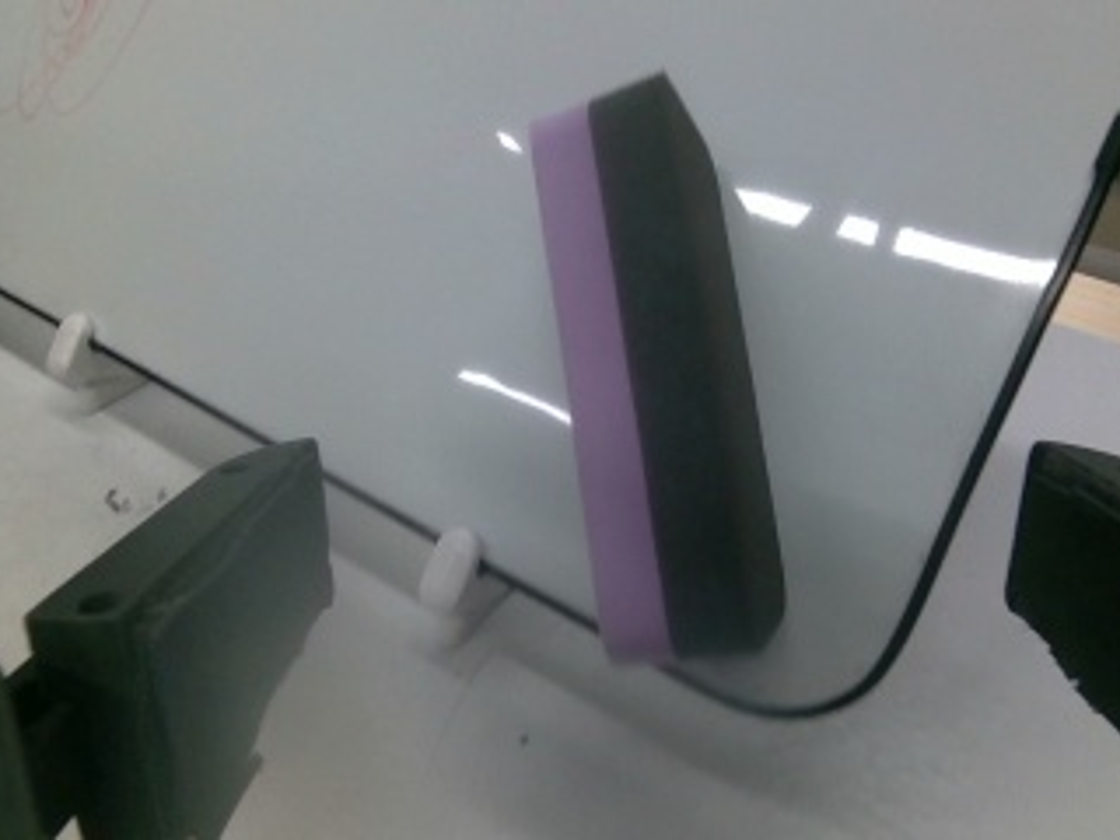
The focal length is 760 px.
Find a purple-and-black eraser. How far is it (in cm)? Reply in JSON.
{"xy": [666, 435], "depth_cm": 13.6}
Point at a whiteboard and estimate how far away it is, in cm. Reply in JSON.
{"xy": [225, 173], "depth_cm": 24.0}
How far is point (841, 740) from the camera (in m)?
0.196
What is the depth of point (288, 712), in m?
0.194
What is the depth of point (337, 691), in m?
0.199
